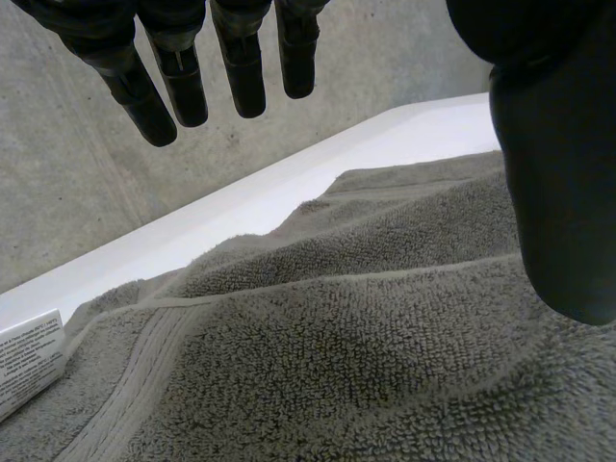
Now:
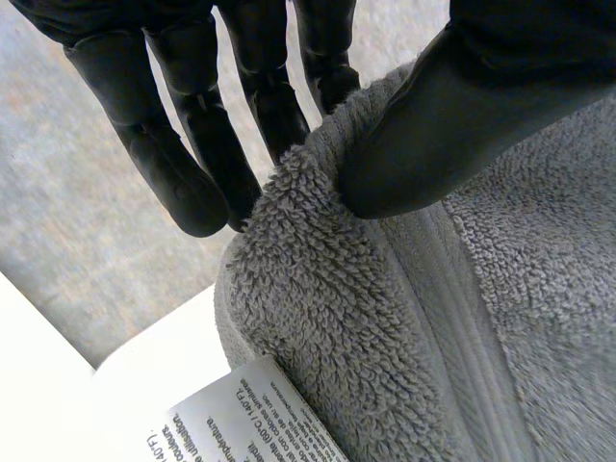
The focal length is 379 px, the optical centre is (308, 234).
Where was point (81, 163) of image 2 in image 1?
out of view
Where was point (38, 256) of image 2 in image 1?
out of view
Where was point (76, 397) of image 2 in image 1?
out of view
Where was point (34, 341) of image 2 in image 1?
out of view
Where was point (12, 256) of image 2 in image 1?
out of view
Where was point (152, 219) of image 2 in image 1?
out of view
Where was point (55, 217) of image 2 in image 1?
out of view
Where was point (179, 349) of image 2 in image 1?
out of view
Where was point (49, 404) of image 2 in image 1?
out of view
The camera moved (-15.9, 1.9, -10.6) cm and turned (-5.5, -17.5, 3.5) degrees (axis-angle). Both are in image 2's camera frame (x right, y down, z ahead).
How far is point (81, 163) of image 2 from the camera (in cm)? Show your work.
Match in image 1: out of view, so can't triangulate
Depth by eye: about 59.7 cm
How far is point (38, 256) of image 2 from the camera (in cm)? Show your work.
Match in image 1: out of view, so can't triangulate
Depth by eye: about 60.3 cm
